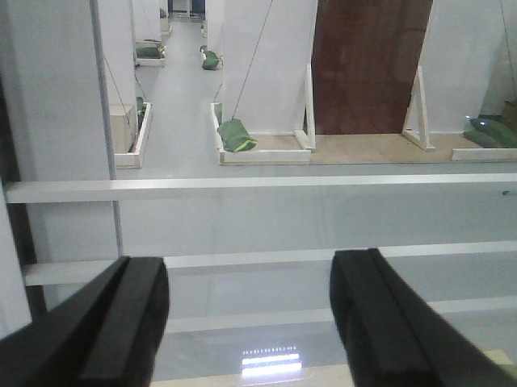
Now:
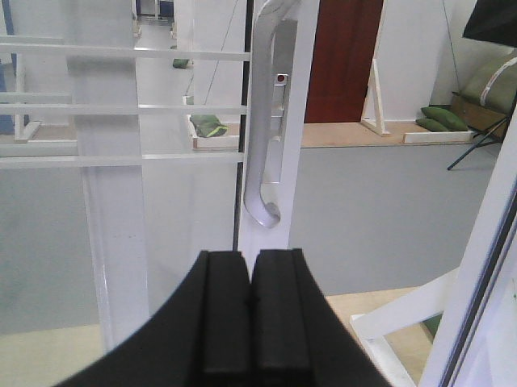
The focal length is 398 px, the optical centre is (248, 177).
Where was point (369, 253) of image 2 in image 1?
hidden
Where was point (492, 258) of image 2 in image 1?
out of view
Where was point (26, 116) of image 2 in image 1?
out of view
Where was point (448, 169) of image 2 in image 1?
[504, 194]
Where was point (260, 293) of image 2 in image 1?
on the gripper
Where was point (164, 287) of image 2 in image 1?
out of view
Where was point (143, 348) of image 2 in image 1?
on the gripper
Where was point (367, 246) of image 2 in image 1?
hidden
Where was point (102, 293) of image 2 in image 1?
out of view
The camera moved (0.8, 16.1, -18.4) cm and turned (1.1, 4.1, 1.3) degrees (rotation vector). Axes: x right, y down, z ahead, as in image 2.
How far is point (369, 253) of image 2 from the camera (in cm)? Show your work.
In image 1: hidden, so can't triangulate
Estimated depth: about 175.6 cm
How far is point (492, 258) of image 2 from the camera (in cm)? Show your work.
In image 1: out of view, so can't triangulate
Estimated depth: about 73.6 cm
